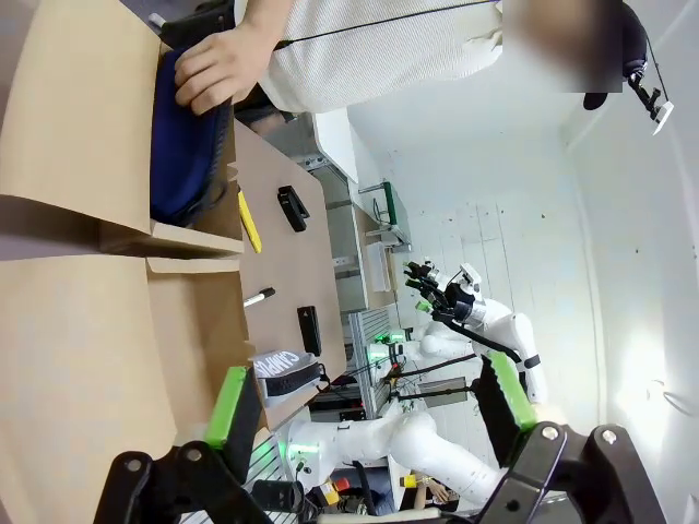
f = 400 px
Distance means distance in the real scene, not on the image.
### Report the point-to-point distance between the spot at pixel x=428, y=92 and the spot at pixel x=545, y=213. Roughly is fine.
My estimate is 57 inches.

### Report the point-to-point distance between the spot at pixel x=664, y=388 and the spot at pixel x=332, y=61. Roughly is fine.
My estimate is 101 inches.

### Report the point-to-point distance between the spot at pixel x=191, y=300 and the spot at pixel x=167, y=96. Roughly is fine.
My estimate is 11 inches.

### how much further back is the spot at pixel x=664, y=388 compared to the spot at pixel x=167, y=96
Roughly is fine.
Depth difference is 56 inches.

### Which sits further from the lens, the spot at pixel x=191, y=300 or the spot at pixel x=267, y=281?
The spot at pixel x=267, y=281, by depth.

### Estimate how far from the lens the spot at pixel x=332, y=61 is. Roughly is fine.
About 28 inches from the camera.

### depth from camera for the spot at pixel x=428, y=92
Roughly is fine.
Close to 105 inches.

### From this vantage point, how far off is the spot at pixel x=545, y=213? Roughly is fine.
I'd say 122 inches.

